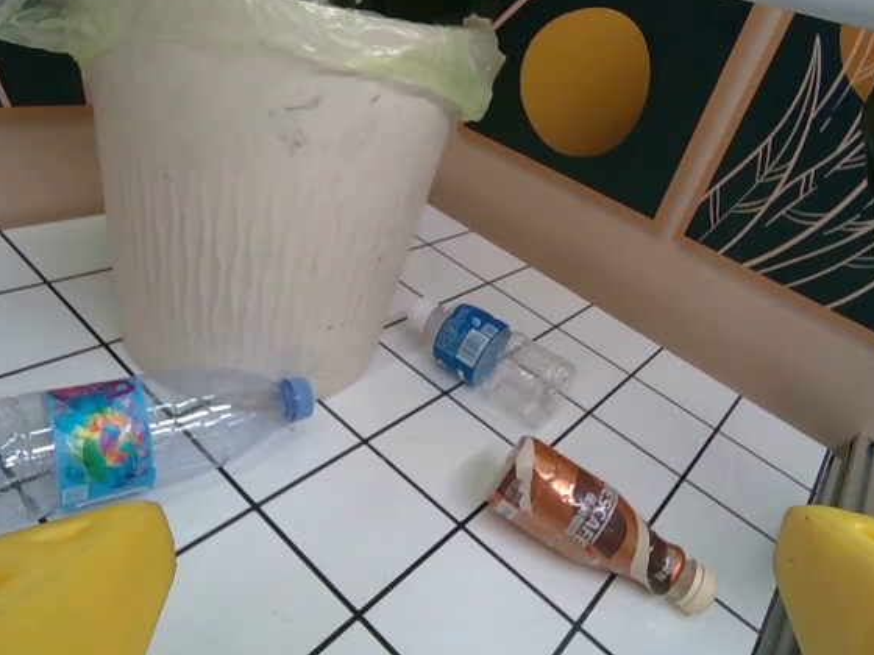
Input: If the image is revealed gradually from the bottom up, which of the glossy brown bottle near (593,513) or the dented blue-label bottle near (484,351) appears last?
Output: the dented blue-label bottle
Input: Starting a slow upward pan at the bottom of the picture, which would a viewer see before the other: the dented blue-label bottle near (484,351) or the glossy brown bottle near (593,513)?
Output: the glossy brown bottle
